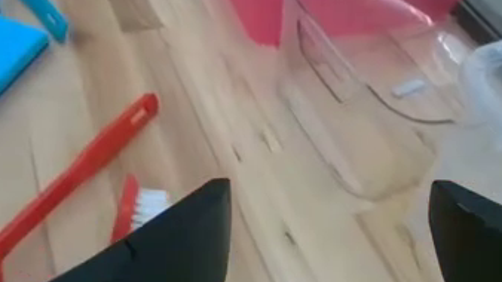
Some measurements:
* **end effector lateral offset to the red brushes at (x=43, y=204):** Left by 16.5 centimeters.
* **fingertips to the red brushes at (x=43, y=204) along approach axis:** 17.0 centimeters.
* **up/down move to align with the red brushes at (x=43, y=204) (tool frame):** Down by 10.3 centimeters.
